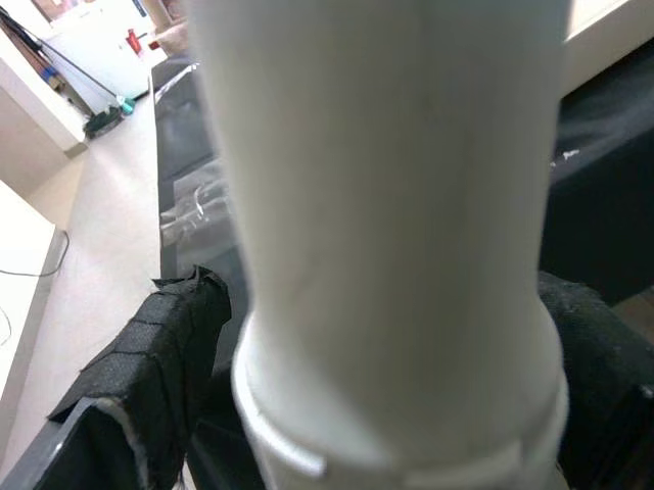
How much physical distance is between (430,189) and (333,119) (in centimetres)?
1.9

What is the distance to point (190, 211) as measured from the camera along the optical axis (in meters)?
0.369

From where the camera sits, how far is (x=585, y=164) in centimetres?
24.0

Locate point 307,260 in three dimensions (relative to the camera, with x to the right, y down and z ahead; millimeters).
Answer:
(-4, 2, 66)

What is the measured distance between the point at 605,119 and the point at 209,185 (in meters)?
0.319

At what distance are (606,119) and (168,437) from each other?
29.7 cm

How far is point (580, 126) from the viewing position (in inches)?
10.26

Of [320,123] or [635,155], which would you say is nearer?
[320,123]

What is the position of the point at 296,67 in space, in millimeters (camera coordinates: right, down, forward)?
(-5, -27, 62)

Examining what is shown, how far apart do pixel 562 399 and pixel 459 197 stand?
3.7cm

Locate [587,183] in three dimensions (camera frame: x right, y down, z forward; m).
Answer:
(0.149, -0.037, 0.237)

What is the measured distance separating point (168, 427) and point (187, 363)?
0.011 metres

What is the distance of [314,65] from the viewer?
61mm

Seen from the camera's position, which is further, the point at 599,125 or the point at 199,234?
the point at 199,234

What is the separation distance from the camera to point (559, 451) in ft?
0.236

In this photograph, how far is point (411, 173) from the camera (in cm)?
6.4

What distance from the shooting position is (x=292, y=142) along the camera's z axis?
0.214 ft

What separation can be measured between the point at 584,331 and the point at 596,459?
20 mm

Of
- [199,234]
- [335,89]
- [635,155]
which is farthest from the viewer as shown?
[199,234]

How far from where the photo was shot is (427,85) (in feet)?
0.199

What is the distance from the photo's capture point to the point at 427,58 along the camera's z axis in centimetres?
5.9

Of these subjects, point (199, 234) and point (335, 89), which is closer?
point (335, 89)

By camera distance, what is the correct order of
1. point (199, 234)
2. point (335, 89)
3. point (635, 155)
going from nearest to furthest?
1. point (335, 89)
2. point (635, 155)
3. point (199, 234)
